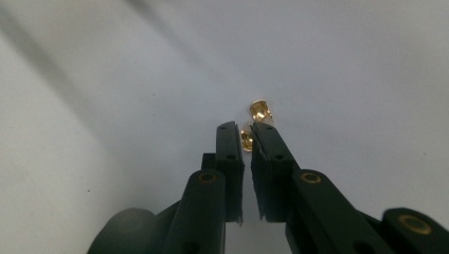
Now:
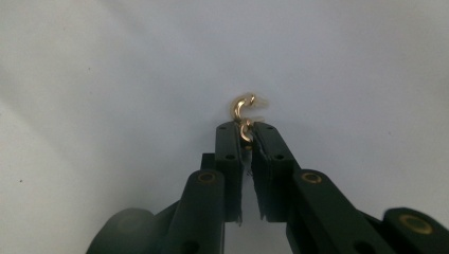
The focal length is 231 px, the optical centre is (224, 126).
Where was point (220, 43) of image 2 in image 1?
[266, 74]
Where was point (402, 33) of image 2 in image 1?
[430, 64]
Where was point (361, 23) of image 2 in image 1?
[391, 56]
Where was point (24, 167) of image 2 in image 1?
[91, 179]
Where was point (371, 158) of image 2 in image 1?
[407, 177]
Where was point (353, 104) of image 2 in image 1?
[387, 126]
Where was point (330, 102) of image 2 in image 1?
[366, 124]
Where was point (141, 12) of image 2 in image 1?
[199, 48]
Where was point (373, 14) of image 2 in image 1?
[401, 48]
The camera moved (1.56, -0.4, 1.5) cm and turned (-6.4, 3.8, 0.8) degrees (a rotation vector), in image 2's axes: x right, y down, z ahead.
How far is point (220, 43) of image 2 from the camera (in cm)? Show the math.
Match in image 1: (266, 74)
Lens distortion: small
With the camera's turn undone = (266, 74) rotated by (6.4, -3.8, -0.8) degrees = (250, 46)
Disparity in x = 250 − 220 = 30 px
Pixels from centre = 250 − 224 = 26 px
Depth = (focal length × move right − pixels from centre × move ahead) ÷ disparity = (231 × 1.56 − 26 × 1.5) ÷ 30 = (360.36 − 39) ÷ 30 = 321.36 ÷ 30 = 10.7 cm
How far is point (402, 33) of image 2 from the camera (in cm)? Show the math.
Match in image 1: (430, 64)
Lens distortion: small
With the camera's turn undone = (430, 64) rotated by (6.4, -3.8, -0.8) degrees = (410, 37)
Disparity in x = 410 − 402 = 8 px, too small to triangulate
Depth by eye ≈ 10.3 cm
